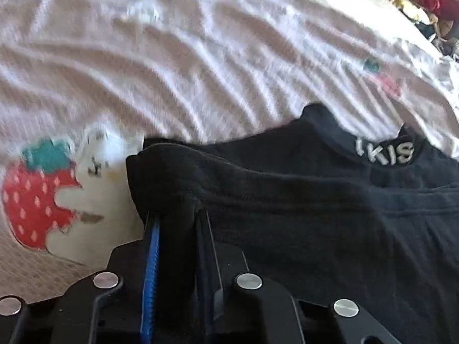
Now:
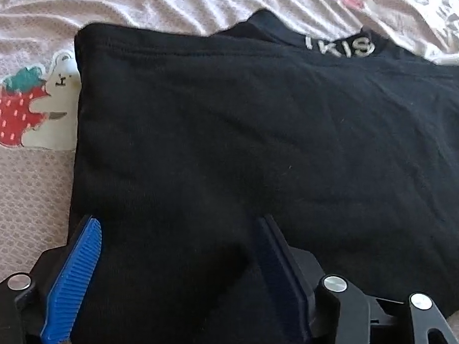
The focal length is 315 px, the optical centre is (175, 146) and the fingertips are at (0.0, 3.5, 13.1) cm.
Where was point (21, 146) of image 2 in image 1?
[46, 253]
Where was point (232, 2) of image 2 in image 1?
[281, 81]
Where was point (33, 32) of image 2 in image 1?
[58, 86]
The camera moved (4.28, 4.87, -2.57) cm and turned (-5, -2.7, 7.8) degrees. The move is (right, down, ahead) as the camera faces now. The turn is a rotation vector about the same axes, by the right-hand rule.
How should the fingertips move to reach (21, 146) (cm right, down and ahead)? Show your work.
Same point in image 1: (46, 253)
Lens distortion: too large to triangulate
Depth ≈ 17.5 cm
Right of the camera ≈ -9.4 cm
Down from the camera ≈ 0.0 cm
From the fingertips = (right, down, depth) - fingertips = (-9.4, 0.0, 17.5) - (0.0, 3.5, 13.1) = (-9.4, -3.5, 4.4) cm
Between the fingers? no
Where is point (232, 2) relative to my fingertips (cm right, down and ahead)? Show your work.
Same point in image 1: (281, 81)
Lens distortion: noticeable, but triangulation still works here
Corrected for the turn = (281, 81) rotated by (5, 2.7, -7.8) degrees = (288, 35)
Shift in x = 288 - 232 = 56 px
Pixels from centre = 288 - 175 = 113 px
Depth = (focal length × move right - pixels from centre × move ahead) / shift = (315 × 4.28 - 113 × (-2.57)) / 56 = (1348.2 - (-290.41)) / 56 = 1638.61 / 56 = 29.3 cm
Right of the camera ≈ 5.7 cm
Down from the camera ≈ -14.7 cm
From the fingertips = (right, down, depth) - fingertips = (5.7, -14.7, 29.3) - (0.0, 3.5, 13.1) = (5.7, -18.2, 16.2) cm
Between the fingers? no
